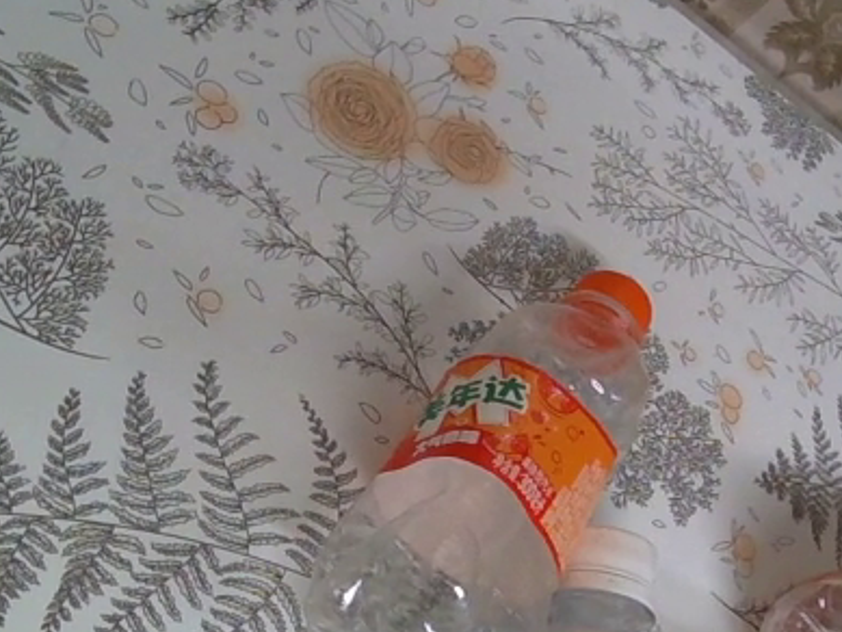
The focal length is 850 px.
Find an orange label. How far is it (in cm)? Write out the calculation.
Location: (496, 414)
Edges: (431, 402), (598, 498)
Span in pixels = sqrt((598 - 431)^2 + (498 - 402)^2) = 193 px
Actual span ≈ 5.4 cm
Depth = focal length * actual span / span in pixels = 850 * 5.4 / 193 = 23.8 cm
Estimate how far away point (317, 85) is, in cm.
29.0
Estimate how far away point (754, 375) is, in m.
0.348
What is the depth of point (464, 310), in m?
0.291
